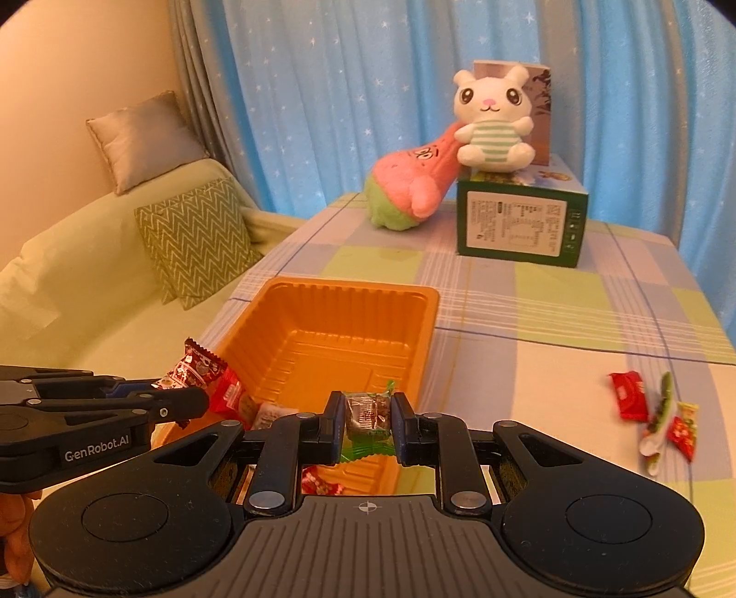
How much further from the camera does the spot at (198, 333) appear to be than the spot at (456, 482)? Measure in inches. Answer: 37.1 inches, approximately.
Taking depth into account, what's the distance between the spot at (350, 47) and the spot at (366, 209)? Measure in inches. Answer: roughly 20.4 inches
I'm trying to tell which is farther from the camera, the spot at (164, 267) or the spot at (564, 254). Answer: The spot at (164, 267) sits farther back.
